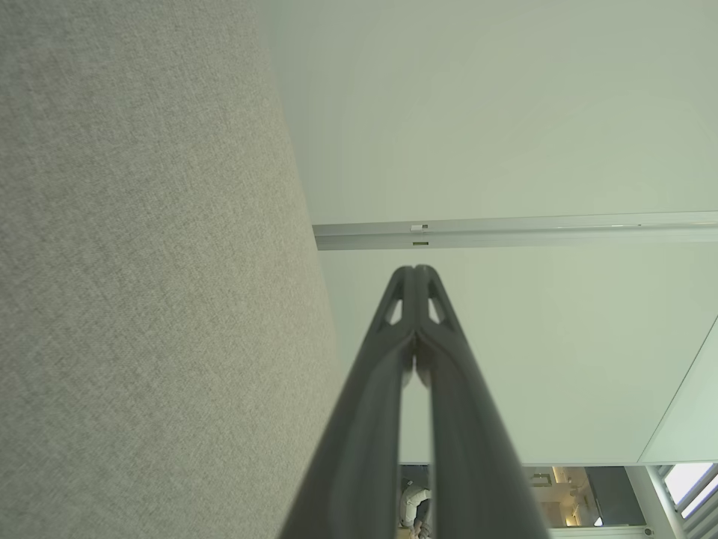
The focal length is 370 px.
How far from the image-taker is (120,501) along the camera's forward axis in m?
0.18

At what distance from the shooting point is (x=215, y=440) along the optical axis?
250mm

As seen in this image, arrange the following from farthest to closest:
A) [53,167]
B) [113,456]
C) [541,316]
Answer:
[541,316]
[113,456]
[53,167]

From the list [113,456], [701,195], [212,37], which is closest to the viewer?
[113,456]

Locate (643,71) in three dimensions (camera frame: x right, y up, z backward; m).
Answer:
(0.442, 0.310, -0.493)

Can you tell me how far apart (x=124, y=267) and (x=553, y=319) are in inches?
33.91

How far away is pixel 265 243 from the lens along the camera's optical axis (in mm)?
315

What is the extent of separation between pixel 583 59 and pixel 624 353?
703 millimetres

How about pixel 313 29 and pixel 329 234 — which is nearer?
pixel 313 29

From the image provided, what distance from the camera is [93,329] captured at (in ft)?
0.56

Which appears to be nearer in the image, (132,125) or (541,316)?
(132,125)

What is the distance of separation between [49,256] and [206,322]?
10.1 centimetres

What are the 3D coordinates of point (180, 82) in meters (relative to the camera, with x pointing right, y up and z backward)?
(-0.104, 0.110, -0.220)

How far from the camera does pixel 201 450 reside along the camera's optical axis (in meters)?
0.24

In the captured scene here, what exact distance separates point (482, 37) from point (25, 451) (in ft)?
2.16

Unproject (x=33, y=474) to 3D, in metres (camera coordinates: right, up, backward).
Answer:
(-0.124, -0.079, -0.148)

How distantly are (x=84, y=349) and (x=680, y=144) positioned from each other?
0.80 m

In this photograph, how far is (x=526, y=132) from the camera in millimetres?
592

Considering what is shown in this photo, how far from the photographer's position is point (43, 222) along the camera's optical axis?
0.15 m

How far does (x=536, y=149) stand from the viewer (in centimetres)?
60.3

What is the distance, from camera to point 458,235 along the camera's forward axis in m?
0.74

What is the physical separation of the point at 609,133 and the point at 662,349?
22.92 inches

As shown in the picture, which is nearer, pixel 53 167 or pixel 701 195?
pixel 53 167
